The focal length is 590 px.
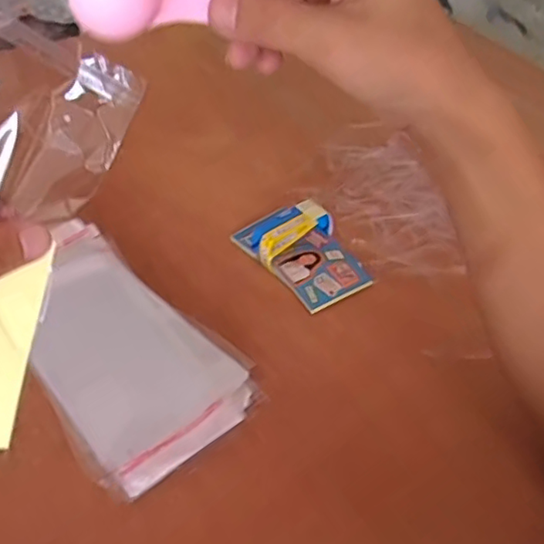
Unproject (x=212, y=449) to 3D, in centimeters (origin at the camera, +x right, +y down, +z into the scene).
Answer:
(-3.5, 10.6, 35.8)

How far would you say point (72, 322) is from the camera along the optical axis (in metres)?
0.383

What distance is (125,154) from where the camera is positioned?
575 mm

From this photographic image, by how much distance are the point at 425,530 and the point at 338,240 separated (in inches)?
9.66

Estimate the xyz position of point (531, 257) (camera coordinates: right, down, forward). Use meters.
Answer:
(0.125, -0.007, 0.275)

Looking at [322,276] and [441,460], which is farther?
[322,276]

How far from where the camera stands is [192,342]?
0.384 meters

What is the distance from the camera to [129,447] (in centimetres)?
33.5

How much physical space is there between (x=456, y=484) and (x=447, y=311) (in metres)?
0.138

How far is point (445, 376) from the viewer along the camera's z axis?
0.406 m

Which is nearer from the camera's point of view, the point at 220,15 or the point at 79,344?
the point at 220,15

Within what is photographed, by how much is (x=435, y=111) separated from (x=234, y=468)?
0.230 m

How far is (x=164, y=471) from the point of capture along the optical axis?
326 millimetres

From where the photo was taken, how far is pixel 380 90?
0.250 metres

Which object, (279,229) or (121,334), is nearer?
(121,334)

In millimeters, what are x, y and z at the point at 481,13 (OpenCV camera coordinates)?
(514, -633, 1391)

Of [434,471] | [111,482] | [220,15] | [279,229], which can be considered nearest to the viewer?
[220,15]

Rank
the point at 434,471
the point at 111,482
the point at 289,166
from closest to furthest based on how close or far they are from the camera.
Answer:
1. the point at 111,482
2. the point at 434,471
3. the point at 289,166

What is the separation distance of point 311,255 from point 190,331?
127mm

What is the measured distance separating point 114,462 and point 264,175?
0.317 meters

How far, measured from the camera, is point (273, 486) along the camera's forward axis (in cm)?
34.3

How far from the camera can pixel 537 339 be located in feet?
0.945

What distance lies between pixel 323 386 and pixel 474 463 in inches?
4.14
